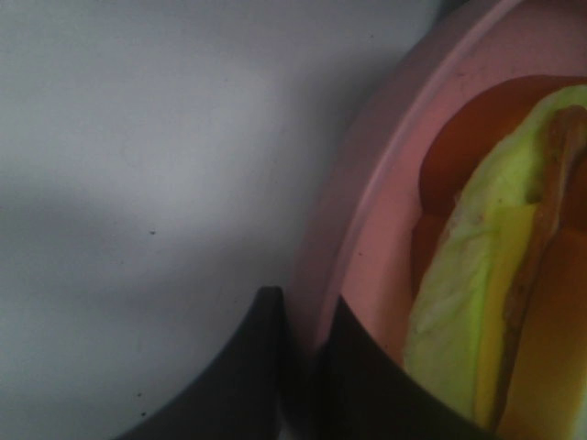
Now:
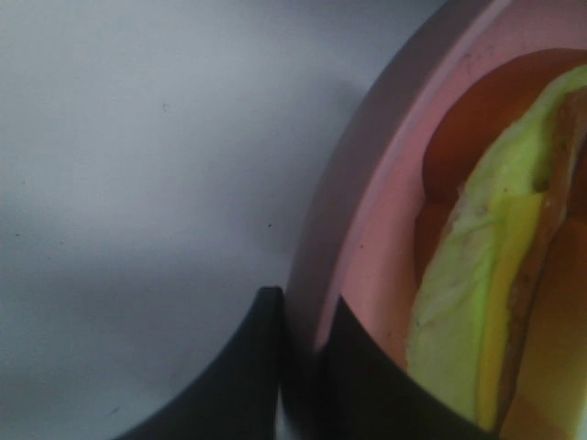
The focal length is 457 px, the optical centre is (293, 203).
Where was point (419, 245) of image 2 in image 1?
moved
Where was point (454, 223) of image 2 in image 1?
moved
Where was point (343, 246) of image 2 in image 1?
moved
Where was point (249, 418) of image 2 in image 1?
on the gripper
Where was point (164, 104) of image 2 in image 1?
out of view
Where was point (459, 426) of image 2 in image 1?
on the gripper
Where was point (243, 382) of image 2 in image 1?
on the gripper
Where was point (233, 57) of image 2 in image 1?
out of view
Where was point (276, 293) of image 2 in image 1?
on the gripper
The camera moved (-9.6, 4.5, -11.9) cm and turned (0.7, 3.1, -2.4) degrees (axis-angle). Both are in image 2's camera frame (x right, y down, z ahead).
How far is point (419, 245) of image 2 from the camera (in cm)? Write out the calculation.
In image 1: it moved, so can't triangulate
Depth by eye: about 12.8 cm
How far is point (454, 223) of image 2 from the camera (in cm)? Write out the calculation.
In image 1: it moved, so can't triangulate
Depth by eye: about 12.0 cm
